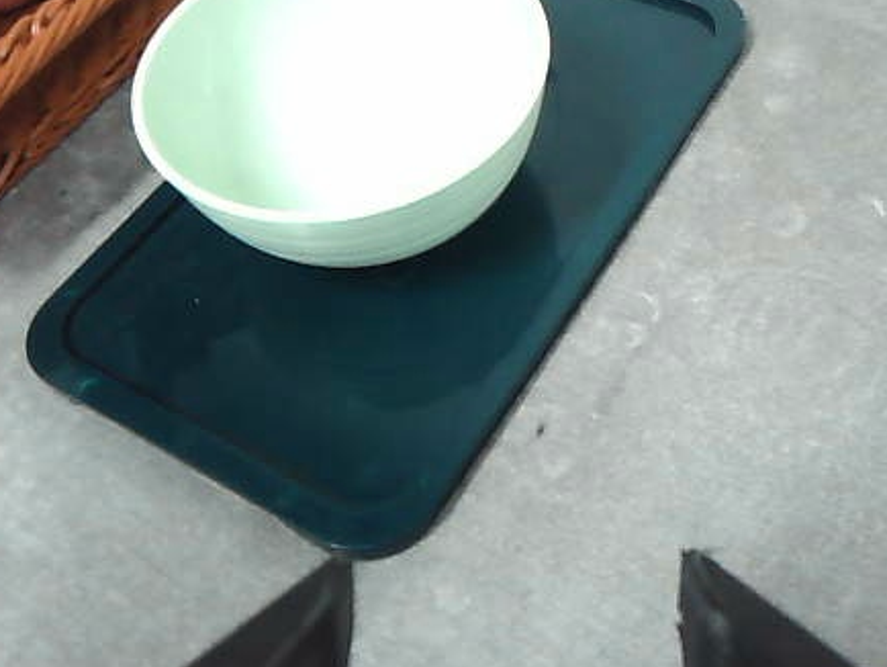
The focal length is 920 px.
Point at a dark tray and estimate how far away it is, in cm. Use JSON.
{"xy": [334, 393], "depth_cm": 30.1}
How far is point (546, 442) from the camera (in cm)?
29.1
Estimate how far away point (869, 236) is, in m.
0.321
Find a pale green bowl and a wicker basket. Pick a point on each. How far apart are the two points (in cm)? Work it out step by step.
Pale green bowl: pixel (338, 97), depth ≈ 35.1 cm
Wicker basket: pixel (56, 56), depth ≈ 33.7 cm
Difference across the image ≈ 10.0 cm
Depth difference = 35.1 − 33.7 = 1.4 cm
Distance = √(difference across the image² + depth difference²) = √(10.0² + 1.4²) = 10.1 cm
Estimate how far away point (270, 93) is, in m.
0.339
